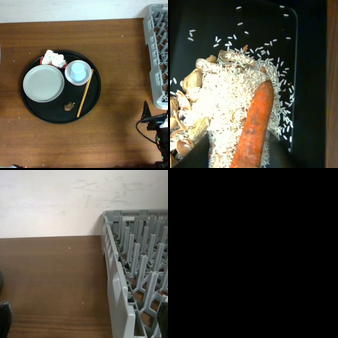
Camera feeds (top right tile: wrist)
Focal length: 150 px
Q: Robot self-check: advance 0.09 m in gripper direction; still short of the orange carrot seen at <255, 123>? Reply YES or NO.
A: NO.
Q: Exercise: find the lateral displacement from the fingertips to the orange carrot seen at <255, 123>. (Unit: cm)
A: About 1.5 cm to the right, I think.
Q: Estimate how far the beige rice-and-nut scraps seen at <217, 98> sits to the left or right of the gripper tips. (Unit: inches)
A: Roughly 0.9 in to the left for the beige rice-and-nut scraps seen at <217, 98>.
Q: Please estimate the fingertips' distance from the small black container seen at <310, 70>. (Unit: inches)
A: Distance is 4.9 in.
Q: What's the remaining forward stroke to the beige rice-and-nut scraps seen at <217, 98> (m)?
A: The beige rice-and-nut scraps seen at <217, 98> is 0.058 m ahead.
